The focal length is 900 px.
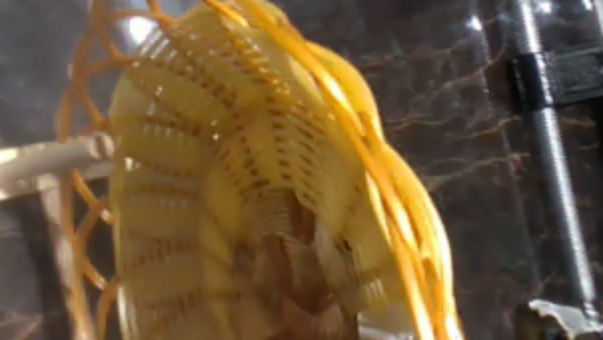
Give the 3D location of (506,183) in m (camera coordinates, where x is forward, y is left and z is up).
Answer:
(0.596, -0.135, -0.008)

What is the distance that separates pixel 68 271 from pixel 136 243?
0.349ft

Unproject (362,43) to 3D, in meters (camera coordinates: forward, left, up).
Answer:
(0.530, -0.036, 0.075)

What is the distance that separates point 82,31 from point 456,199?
259mm

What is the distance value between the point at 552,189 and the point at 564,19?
0.434ft

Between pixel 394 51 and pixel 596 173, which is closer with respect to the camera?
pixel 394 51

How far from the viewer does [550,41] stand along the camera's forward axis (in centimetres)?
63.8

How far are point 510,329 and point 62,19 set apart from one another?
33.7cm

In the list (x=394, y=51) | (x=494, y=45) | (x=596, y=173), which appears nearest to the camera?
(x=394, y=51)

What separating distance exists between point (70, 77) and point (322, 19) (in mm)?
162

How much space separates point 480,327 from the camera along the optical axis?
560mm

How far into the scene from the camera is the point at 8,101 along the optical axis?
392 mm

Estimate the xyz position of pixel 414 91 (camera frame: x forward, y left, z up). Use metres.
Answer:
(0.552, -0.069, 0.048)

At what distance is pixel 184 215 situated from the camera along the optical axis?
0.294 meters

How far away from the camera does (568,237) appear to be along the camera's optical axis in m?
0.607

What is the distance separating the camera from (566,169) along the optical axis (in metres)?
0.605

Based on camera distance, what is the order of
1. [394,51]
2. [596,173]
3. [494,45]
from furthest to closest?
[596,173] → [494,45] → [394,51]

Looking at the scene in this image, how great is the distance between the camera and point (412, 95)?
550mm

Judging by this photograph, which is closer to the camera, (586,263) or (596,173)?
(586,263)

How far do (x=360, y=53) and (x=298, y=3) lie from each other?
2.01 inches

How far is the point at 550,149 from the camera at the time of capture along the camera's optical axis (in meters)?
0.606

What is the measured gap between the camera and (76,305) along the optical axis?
0.399 meters
